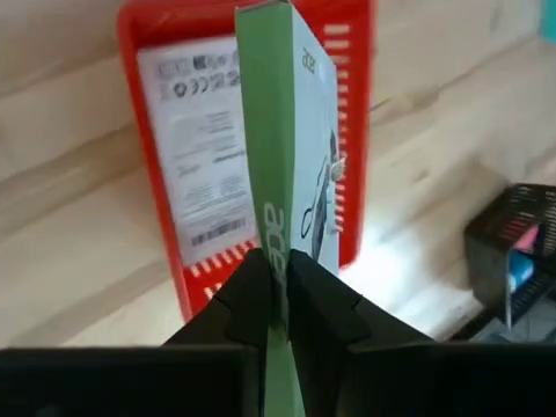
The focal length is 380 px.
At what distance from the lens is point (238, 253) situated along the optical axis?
0.793 ft

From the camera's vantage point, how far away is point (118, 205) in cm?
20.1

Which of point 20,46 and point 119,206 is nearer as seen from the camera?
point 20,46

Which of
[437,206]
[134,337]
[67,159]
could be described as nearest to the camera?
[67,159]

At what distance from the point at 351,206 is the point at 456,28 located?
0.178 m

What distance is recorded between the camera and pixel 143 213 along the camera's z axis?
211 millimetres

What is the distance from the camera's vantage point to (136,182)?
0.662 feet

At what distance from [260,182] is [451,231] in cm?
36.3

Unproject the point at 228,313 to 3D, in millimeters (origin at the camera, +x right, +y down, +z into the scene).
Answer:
(-9, 19, 69)

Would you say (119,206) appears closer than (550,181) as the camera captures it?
Yes

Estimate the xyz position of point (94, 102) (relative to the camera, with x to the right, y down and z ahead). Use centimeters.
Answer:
(-8.9, -5.2, 17.6)

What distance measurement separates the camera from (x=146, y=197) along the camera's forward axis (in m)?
0.209

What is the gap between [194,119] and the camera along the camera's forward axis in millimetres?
197

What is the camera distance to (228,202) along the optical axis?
0.226 meters

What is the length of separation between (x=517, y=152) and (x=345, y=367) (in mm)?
440

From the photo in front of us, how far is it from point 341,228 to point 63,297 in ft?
0.541

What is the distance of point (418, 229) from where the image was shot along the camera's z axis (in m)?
0.373

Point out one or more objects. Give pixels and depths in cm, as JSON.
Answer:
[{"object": "flat white packet", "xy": [203, 151], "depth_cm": 20.6}]
